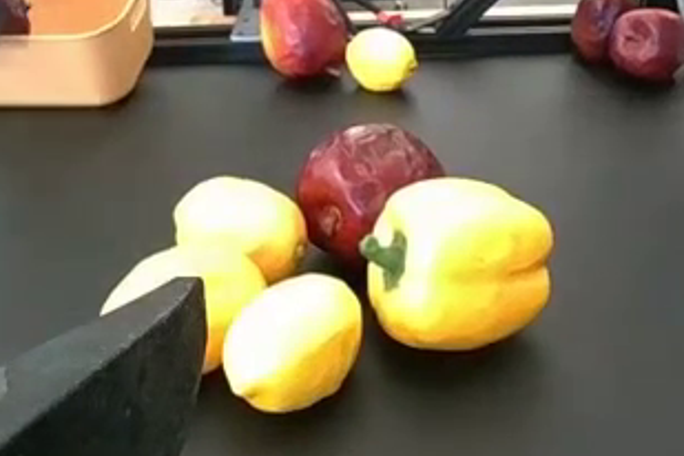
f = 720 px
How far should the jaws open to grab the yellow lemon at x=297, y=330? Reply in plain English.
Just about 2.4 in.

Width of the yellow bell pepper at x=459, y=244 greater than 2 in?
yes

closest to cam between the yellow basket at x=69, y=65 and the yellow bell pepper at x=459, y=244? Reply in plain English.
The nearer one is the yellow bell pepper.

